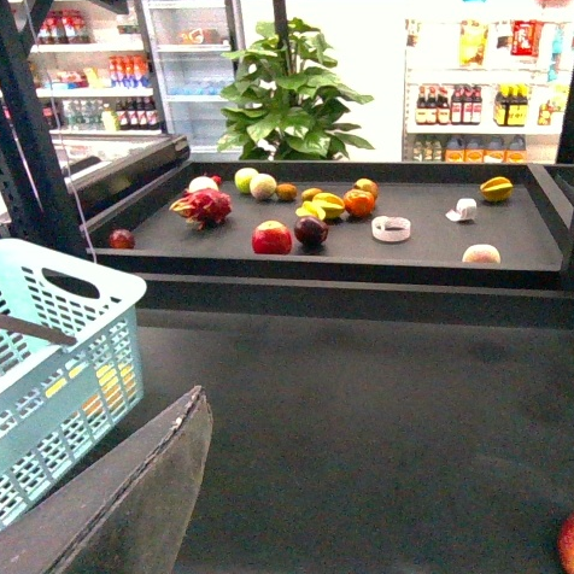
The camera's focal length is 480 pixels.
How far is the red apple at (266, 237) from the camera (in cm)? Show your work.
Physical size ≈ 8.6 cm
Opposite edges: (252, 237), (291, 237)
Apparent size = 291 − 252 = 39 px
Depth = focal length × physical size / apparent size = 480 × 8.6 / 39 = 105.8 cm
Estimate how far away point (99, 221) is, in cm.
113.4
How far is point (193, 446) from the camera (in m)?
0.09
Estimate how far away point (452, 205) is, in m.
1.39
